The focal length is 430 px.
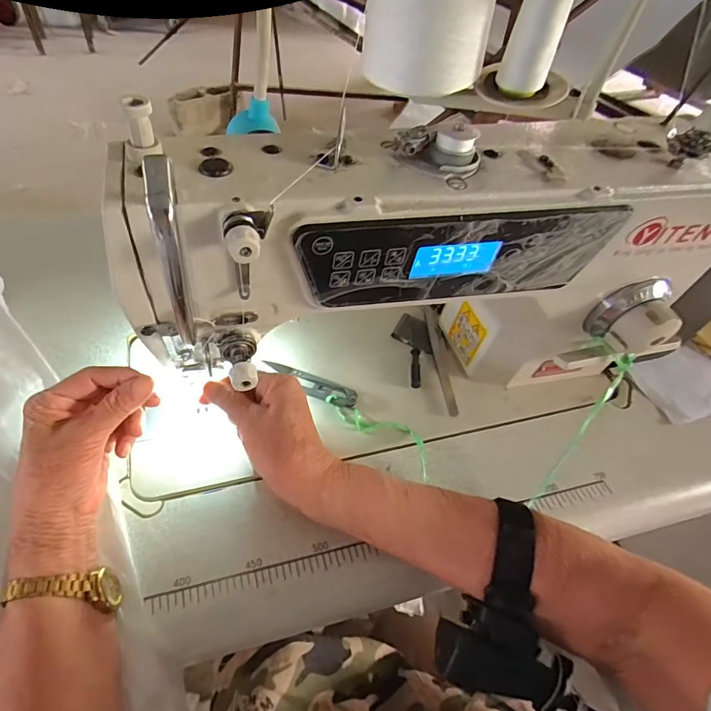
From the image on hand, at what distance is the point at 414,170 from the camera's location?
25.0 centimetres

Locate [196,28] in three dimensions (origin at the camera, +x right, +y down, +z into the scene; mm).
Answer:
(-686, -1404, 1740)

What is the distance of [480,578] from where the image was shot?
28.5cm

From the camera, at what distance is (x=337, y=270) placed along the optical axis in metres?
0.247

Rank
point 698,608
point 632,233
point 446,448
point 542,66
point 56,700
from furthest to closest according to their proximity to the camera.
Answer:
point 542,66, point 446,448, point 632,233, point 698,608, point 56,700

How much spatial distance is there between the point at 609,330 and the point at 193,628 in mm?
381

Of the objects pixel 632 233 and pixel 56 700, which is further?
pixel 632 233

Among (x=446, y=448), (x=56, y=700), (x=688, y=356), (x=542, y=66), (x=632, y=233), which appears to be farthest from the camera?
(x=542, y=66)

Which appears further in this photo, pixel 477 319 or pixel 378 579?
pixel 477 319

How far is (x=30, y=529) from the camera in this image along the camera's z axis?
23.8cm

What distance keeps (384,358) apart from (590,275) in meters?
0.189

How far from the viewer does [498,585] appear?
0.276 meters

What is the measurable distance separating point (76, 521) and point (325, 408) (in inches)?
8.22

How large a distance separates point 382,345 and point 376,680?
1.204 ft

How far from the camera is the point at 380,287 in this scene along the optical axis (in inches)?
10.64

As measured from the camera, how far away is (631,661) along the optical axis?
259mm

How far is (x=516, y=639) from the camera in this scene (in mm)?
274

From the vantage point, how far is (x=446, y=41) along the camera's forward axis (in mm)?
516

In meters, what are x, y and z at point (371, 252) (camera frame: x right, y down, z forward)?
(0.008, -0.059, 0.245)

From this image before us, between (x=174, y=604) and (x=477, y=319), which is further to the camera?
(x=477, y=319)

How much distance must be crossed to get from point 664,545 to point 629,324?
48.0 centimetres

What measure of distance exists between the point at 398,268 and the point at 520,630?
229 millimetres

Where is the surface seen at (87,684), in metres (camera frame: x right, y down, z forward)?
(-0.147, 0.179, 0.222)
